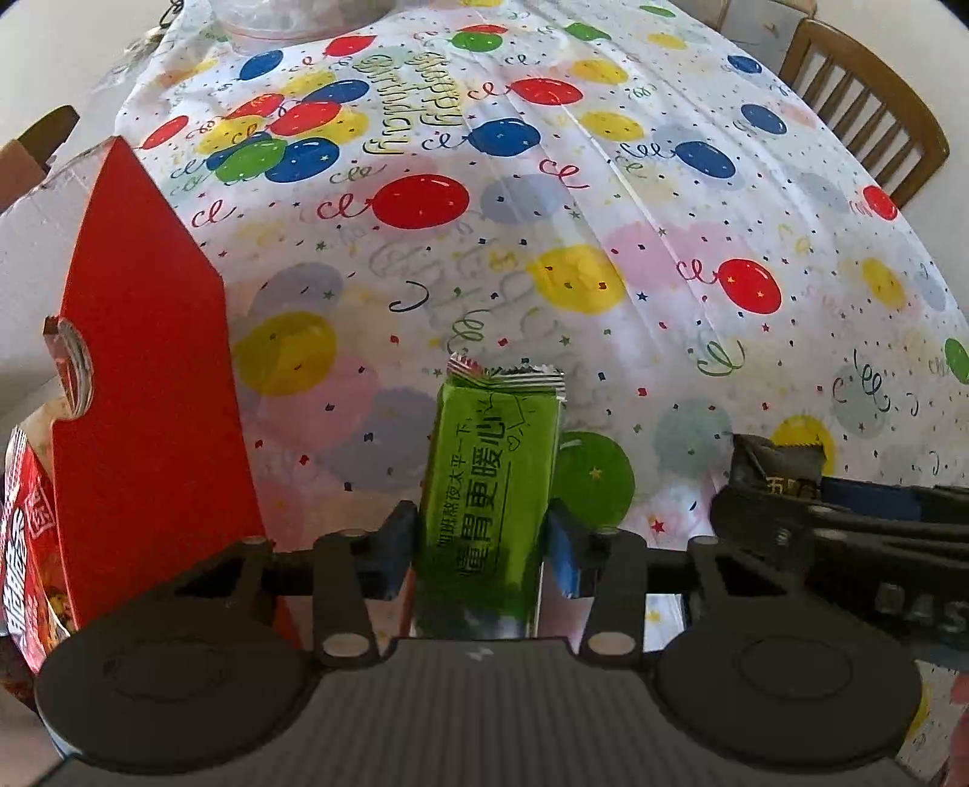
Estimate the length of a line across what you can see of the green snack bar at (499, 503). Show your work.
True size ≈ 4.1 cm
Endpoints: (421, 493), (546, 510)
Size in the image = sqrt((546 - 421)^2 + (510 - 493)^2) = 126 px
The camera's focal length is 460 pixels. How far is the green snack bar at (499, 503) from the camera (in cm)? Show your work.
Depth = focal length * true size / size in the image = 460 * 4.1 / 126 = 15.0 cm
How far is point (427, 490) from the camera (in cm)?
14.6
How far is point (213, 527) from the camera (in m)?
0.123
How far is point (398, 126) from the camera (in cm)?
24.8
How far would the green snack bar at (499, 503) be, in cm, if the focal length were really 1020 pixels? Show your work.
Depth = focal length * true size / size in the image = 1020 * 4.1 / 126 = 33.2 cm
